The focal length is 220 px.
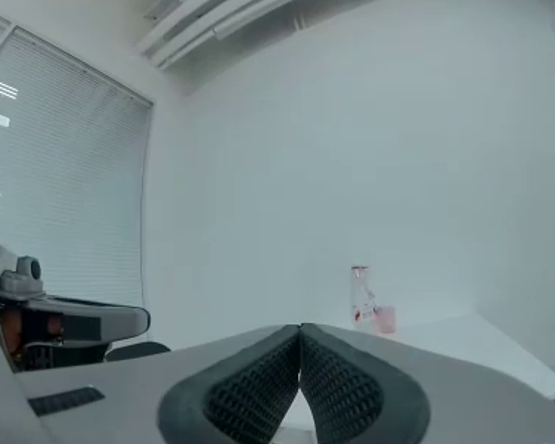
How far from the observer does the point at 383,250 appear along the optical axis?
870mm

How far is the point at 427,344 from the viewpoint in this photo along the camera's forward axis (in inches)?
22.32

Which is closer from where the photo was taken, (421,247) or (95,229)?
(421,247)

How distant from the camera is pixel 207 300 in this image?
129.9 centimetres

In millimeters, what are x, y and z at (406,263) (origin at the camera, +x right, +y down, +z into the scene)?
(527, 175, 816)

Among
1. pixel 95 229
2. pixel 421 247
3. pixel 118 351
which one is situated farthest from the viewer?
pixel 95 229

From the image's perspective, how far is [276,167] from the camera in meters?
1.19

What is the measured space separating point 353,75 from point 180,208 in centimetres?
139.1

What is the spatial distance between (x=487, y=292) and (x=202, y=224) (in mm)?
1526

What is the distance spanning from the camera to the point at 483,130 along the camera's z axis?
0.69 meters

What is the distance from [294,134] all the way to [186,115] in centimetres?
108.3

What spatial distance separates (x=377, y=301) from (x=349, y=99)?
1003 mm

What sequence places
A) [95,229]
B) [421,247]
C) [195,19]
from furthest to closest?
[195,19]
[95,229]
[421,247]

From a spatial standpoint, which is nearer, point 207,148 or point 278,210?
point 278,210

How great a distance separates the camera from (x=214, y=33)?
4.252 feet

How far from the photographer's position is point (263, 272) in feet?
3.73

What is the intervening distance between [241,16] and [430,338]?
6.785ft

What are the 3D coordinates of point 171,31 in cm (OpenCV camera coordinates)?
(-84.7, -143.4, 131.1)

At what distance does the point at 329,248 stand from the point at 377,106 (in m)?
0.74

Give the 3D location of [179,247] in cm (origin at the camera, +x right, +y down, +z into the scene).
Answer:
(-67.1, 17.2, 147.3)

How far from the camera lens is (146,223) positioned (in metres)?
1.29

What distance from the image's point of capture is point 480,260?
0.67 metres
